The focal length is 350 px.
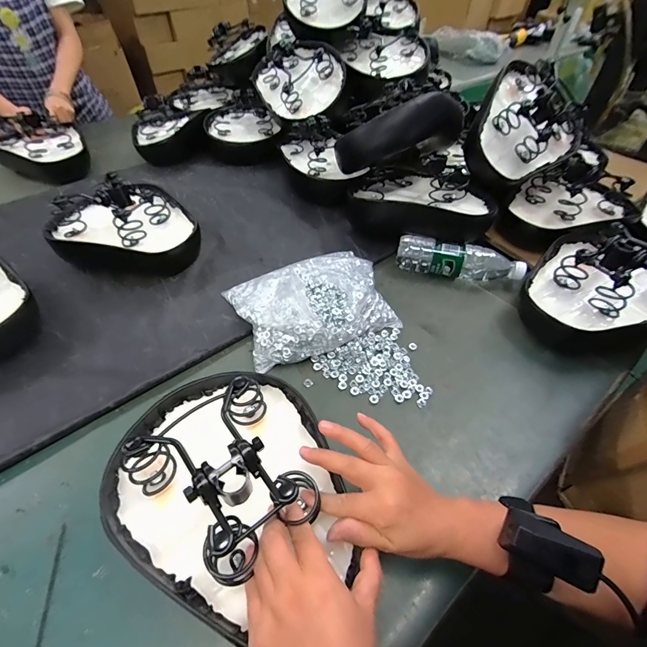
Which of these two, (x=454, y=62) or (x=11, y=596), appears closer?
(x=11, y=596)

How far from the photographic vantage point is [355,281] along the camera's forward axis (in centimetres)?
56.7

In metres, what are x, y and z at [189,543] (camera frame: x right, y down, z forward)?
(-0.127, 0.209, 0.328)

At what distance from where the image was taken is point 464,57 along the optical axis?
1.79 m

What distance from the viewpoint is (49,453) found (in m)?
0.43

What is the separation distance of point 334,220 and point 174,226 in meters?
0.33

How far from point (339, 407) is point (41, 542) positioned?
367 millimetres

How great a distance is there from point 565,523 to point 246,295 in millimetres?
488

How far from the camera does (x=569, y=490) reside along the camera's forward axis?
21.24 inches

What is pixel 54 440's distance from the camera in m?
0.44

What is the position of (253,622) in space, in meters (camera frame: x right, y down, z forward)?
(-0.055, 0.234, 0.271)

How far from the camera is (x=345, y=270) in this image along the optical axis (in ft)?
1.94

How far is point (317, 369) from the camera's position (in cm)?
52.2

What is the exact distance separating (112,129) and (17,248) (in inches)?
30.86

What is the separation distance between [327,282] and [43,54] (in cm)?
115.2

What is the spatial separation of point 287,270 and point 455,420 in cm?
35.7

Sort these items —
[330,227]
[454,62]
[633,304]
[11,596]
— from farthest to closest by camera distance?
1. [454,62]
2. [330,227]
3. [633,304]
4. [11,596]

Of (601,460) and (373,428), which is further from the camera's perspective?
(601,460)

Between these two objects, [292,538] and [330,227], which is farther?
[330,227]

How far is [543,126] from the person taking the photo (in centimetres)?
61.9

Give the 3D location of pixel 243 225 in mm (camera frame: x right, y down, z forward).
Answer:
(-171, -209, 736)

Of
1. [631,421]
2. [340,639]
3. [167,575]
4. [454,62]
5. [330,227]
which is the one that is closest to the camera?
[340,639]

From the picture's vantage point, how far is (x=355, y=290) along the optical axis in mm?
552
